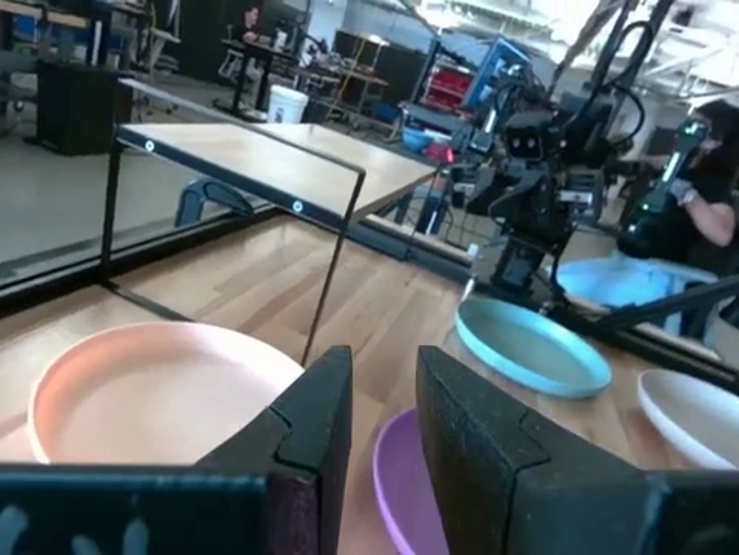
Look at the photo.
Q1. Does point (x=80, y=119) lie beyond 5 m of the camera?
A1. Nope

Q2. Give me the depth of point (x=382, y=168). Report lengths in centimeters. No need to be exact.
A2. Maybe 57 cm.

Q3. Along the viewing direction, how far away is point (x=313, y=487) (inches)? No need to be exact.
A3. The depth is 2 in.

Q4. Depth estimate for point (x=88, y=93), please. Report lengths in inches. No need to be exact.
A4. It's 131 in away.

